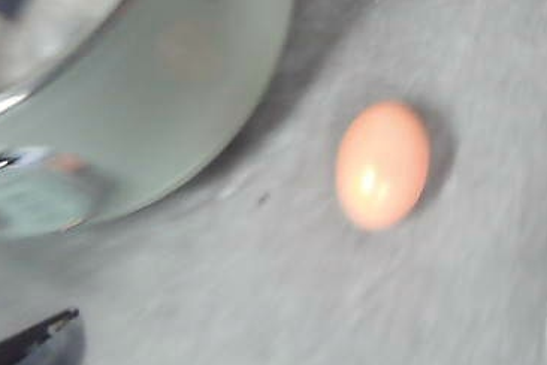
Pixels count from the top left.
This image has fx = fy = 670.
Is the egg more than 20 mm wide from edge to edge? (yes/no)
Yes.
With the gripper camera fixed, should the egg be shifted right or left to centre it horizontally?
Left.
